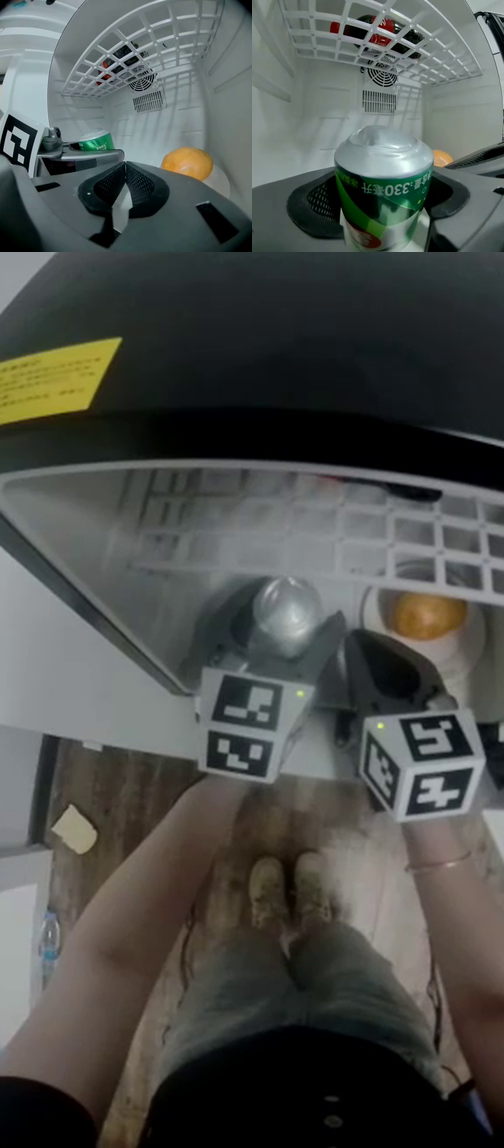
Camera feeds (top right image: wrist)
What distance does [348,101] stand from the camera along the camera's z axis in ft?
0.621

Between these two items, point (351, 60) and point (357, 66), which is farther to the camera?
point (357, 66)

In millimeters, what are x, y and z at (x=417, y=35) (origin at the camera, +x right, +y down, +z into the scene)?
(67, -152, 119)

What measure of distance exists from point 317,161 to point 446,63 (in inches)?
12.14

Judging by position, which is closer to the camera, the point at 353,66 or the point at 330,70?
the point at 330,70

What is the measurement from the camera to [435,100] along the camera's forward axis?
0.261 metres

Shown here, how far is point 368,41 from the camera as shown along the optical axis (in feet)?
0.346

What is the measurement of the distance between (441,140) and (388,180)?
258 mm

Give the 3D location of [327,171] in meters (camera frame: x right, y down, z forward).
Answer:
(-0.051, 0.047, 0.091)

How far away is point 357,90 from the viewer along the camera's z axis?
195mm

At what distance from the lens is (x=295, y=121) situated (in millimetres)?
143

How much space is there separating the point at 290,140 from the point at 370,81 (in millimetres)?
192

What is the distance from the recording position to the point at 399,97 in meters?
0.246

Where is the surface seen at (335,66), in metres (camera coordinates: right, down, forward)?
(-0.088, -0.118, 0.169)

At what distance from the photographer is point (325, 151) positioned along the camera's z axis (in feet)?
0.576

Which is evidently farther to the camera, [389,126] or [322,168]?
[389,126]

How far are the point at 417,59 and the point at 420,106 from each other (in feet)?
0.507

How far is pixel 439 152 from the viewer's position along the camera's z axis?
176mm

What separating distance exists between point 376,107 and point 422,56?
140 mm

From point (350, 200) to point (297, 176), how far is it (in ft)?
0.173

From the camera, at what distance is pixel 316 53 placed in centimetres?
12.0
